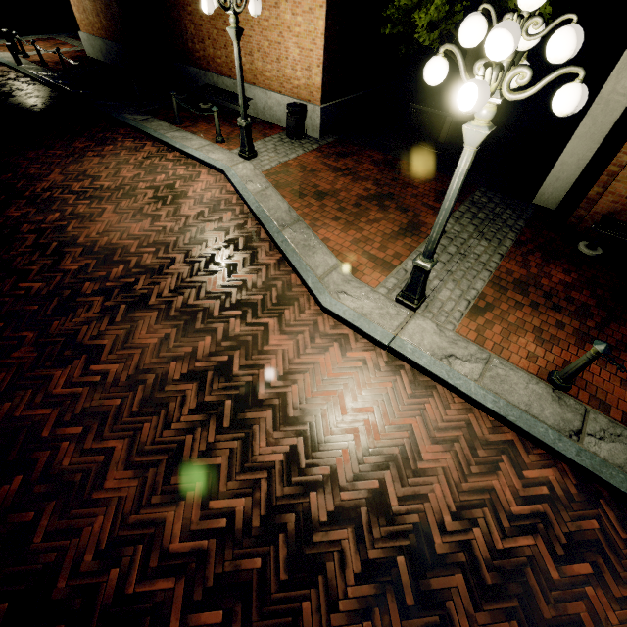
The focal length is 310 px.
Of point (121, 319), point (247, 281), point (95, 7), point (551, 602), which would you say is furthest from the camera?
point (95, 7)

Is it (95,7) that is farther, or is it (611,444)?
(95,7)

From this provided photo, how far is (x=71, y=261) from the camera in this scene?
5.62 metres

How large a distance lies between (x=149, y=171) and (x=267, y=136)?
12.2 feet

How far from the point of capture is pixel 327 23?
784 cm

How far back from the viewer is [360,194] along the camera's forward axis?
752 centimetres

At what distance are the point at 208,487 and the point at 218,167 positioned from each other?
24.3 ft

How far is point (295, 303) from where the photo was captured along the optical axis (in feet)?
17.1

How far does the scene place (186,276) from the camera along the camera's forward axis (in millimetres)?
5504

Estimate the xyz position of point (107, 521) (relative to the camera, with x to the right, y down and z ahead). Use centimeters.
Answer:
(-205, 207, 312)

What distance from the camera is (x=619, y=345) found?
15.8 feet

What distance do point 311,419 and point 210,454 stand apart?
4.04 ft

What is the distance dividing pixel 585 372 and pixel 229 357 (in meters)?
5.05

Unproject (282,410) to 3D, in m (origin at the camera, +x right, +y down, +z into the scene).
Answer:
(-0.39, 1.23, 3.97)

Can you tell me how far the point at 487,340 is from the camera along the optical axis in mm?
4738

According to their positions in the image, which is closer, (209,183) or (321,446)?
(321,446)

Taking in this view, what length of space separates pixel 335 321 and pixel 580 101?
358 cm

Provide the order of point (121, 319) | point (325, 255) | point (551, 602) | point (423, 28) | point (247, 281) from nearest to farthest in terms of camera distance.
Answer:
1. point (551, 602)
2. point (121, 319)
3. point (247, 281)
4. point (325, 255)
5. point (423, 28)

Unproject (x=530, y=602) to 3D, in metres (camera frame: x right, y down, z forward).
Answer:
(2.00, 2.65, 2.88)

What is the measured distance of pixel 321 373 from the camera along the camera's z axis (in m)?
4.36

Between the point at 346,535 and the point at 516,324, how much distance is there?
401 cm

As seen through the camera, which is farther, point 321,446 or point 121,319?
point 121,319

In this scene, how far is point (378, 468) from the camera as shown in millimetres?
3576
